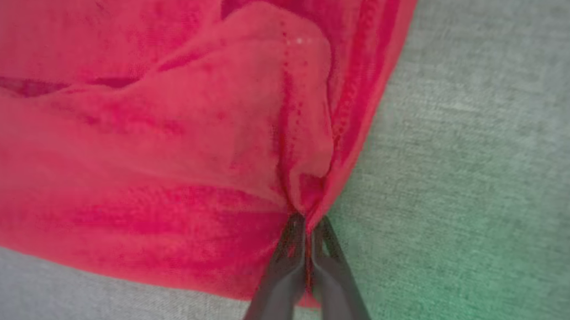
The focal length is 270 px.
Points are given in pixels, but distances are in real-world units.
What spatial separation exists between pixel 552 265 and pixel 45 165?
18.3cm

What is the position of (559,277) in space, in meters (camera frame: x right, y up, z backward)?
(0.081, -0.034, -0.069)

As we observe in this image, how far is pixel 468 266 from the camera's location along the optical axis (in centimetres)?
7.5

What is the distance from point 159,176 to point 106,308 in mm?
76

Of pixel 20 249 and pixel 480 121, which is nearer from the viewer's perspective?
pixel 480 121

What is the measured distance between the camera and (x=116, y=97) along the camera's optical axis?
9.6 cm

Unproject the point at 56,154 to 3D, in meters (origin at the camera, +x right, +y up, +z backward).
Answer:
(-0.089, 0.002, -0.111)

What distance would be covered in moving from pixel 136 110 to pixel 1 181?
8.5cm

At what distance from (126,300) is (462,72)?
5.99 inches

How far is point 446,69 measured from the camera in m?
0.07

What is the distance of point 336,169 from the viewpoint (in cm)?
8.3

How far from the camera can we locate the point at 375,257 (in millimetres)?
83

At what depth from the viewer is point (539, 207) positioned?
0.227 ft

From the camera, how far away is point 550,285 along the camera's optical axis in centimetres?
6.9

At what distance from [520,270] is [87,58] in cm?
15.9

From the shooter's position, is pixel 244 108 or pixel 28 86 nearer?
pixel 244 108

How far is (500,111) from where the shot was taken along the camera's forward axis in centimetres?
7.0

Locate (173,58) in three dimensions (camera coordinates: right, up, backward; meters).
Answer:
(-0.034, 0.031, -0.090)

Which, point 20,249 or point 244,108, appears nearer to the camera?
point 244,108

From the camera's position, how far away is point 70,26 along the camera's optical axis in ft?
0.34
